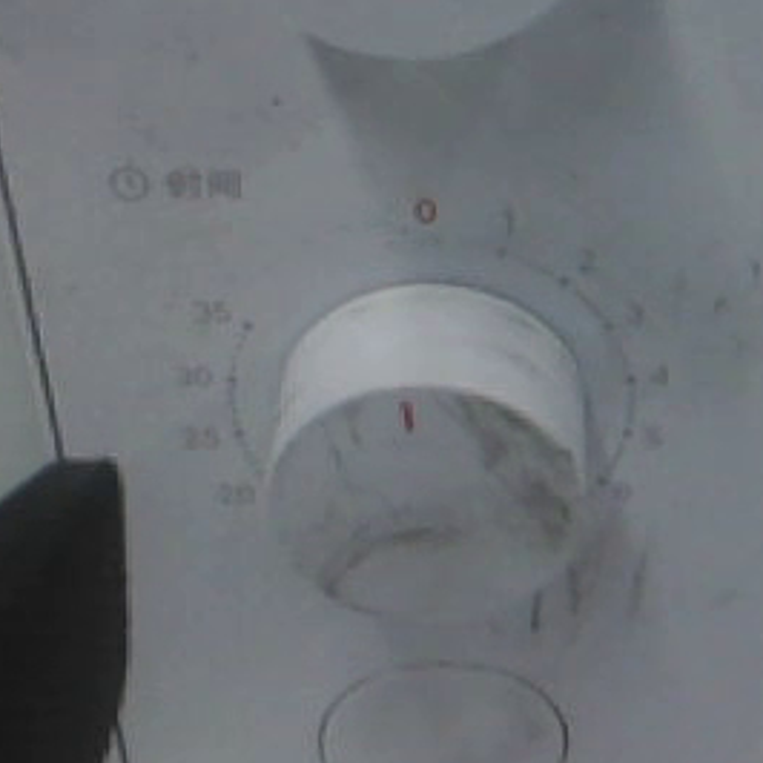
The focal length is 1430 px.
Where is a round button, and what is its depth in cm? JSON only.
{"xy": [431, 744], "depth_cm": 20.8}
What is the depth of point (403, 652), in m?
0.20
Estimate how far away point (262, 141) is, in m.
0.16
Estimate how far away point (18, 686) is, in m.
0.10
